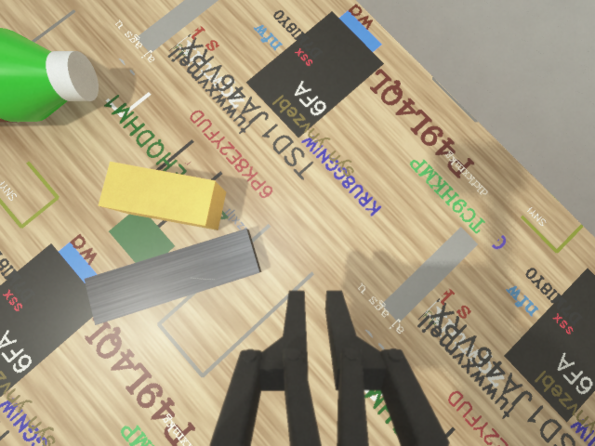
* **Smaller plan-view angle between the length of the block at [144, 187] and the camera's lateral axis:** 10°
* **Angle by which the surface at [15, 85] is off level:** 52°
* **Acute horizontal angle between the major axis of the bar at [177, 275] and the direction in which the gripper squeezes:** 18°
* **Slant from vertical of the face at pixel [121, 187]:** 90°
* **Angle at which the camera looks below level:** 83°
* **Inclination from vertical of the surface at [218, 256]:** 90°
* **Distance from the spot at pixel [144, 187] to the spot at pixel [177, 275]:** 61 millimetres
